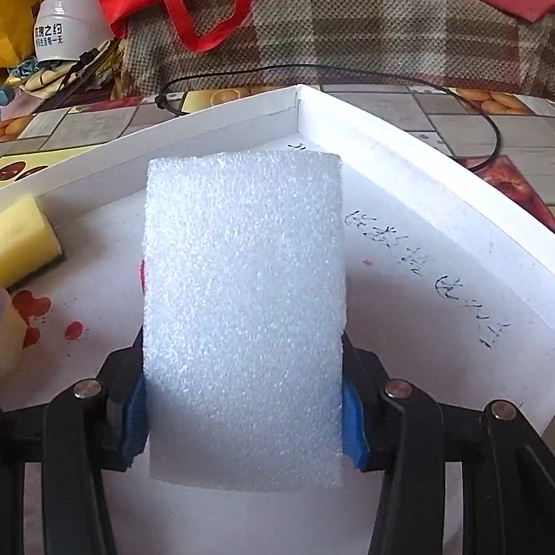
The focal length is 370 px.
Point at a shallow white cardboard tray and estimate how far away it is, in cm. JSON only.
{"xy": [468, 299], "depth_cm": 15.4}
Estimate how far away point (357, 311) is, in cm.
15.8
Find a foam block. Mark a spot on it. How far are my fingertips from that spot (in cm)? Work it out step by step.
Where the fingertips would meet: pixel (245, 325), depth ~ 12.9 cm
Foam block: pixel (245, 304), depth ~ 9.0 cm
Forward = object depth - fingertip depth = 9.0 - 12.9 = -3.9 cm
Right of the fingertips ~ 0.0 cm
Down from the fingertips ~ -1.6 cm
Distance = sqrt(forward**2 + right**2 + down**2) = sqrt((-3.9)**2 + 0.0**2 + (-1.6)**2) = 4.2 cm
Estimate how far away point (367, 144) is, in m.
0.225
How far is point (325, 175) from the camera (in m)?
0.098
